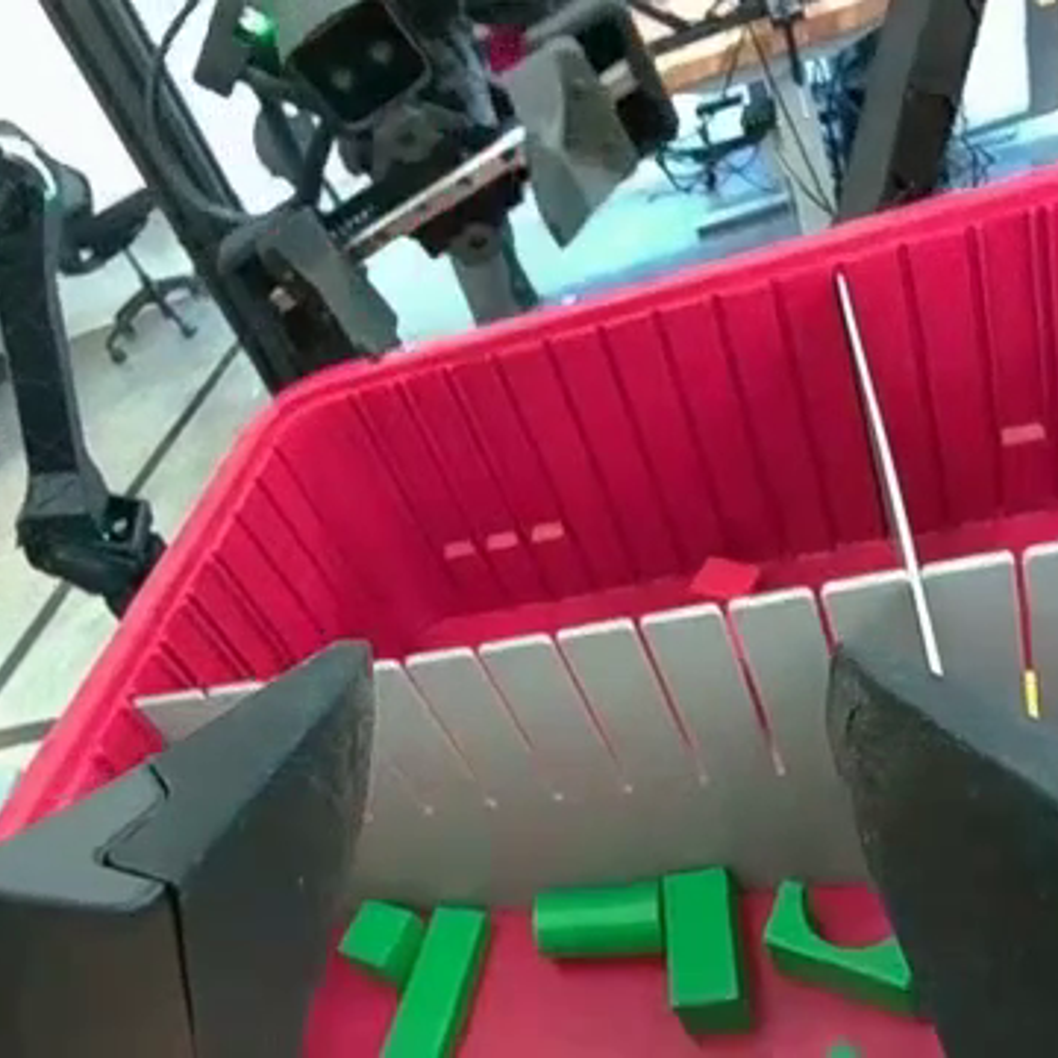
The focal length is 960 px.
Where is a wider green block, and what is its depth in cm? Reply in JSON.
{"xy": [709, 1003], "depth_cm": 37.0}
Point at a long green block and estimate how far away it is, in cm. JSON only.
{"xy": [436, 1000], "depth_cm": 42.7}
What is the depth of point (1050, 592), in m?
0.289
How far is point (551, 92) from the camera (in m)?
0.353
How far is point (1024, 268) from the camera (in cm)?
45.0
